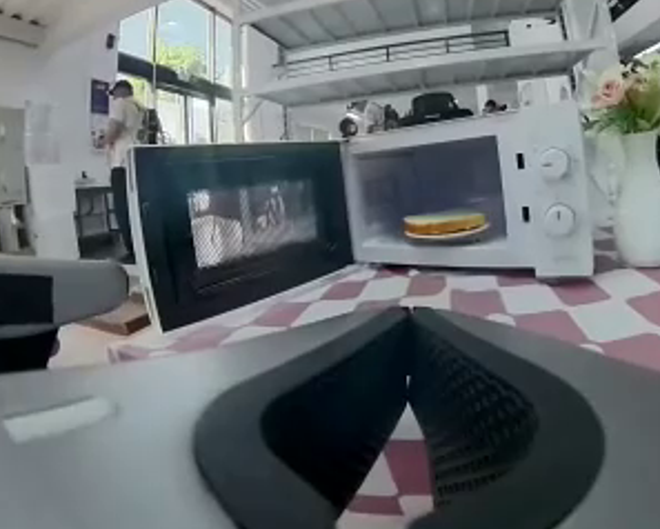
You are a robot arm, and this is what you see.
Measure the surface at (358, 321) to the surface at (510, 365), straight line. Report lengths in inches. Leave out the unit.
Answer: 1.8
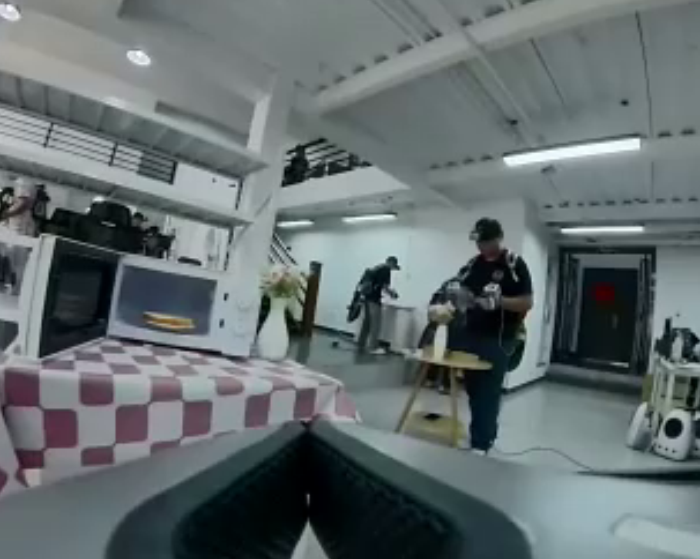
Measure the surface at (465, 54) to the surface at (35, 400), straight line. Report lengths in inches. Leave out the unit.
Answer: 105.0
